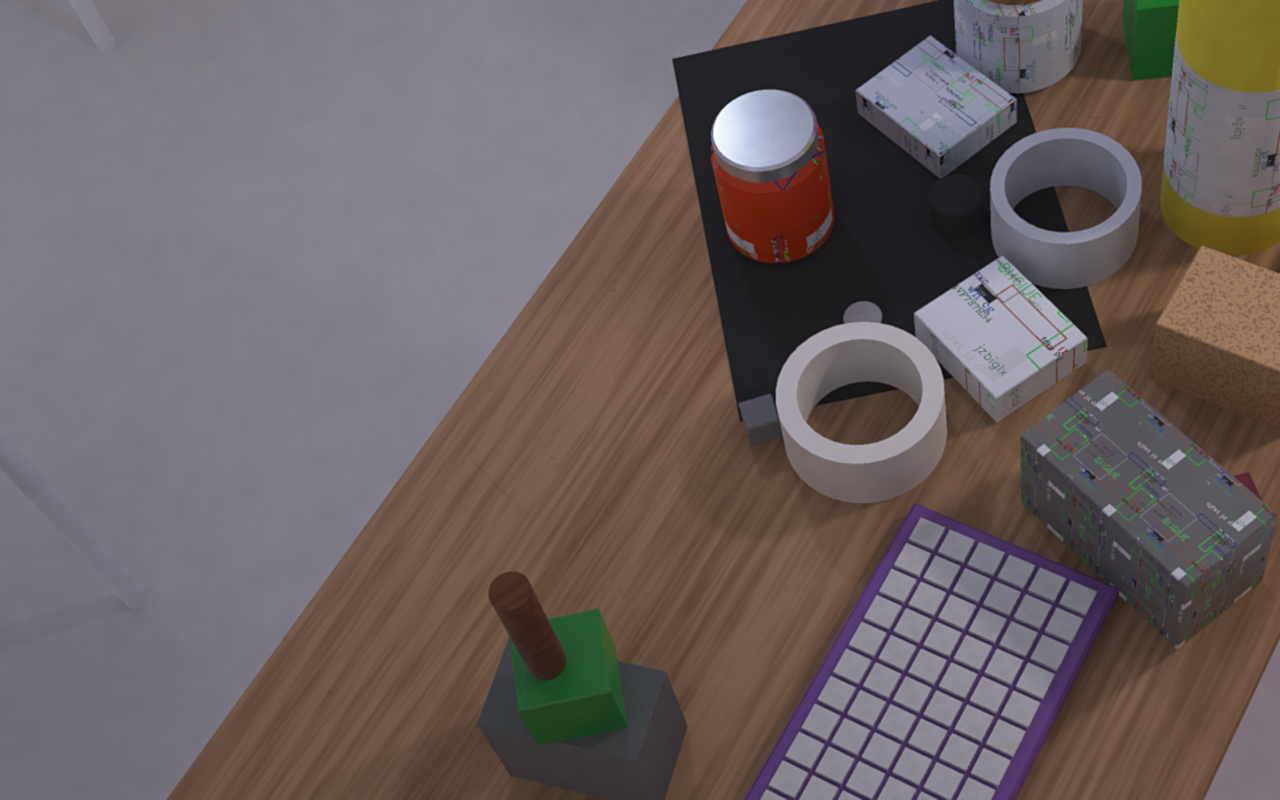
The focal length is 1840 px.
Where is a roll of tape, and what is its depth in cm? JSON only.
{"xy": [853, 364], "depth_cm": 115.2}
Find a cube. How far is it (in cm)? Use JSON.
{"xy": [577, 687], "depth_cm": 94.9}
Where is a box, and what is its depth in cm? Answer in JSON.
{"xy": [1145, 507], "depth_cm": 100.1}
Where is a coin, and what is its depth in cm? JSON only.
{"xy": [862, 313], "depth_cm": 119.4}
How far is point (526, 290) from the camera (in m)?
2.442
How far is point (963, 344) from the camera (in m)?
1.136
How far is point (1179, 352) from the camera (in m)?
1.093
